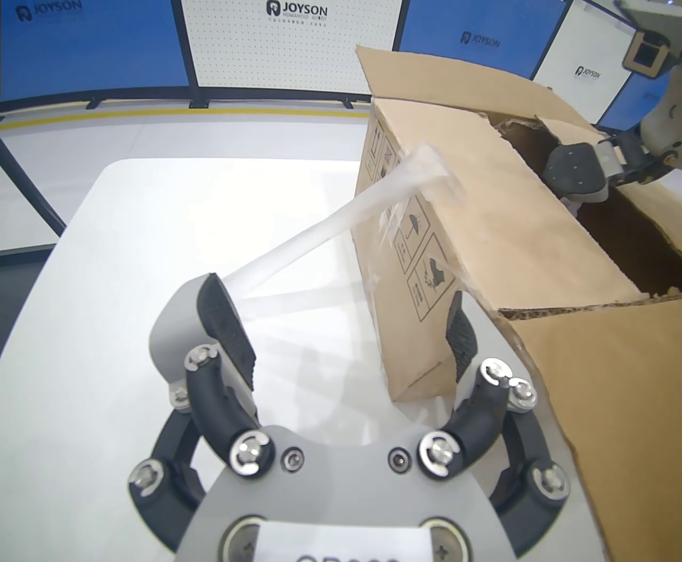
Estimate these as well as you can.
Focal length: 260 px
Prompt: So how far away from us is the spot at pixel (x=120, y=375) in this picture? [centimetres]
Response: Depth: 21.3 centimetres.

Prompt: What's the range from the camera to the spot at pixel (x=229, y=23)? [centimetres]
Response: 152.6 centimetres, roughly.

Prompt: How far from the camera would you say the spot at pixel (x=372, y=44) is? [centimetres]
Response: About 181.1 centimetres from the camera.

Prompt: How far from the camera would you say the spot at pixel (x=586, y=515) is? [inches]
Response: 7.7 inches from the camera.

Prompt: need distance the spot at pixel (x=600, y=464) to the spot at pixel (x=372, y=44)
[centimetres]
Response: Straight line: 253.0 centimetres.

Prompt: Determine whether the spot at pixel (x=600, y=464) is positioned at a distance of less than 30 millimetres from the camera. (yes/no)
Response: no

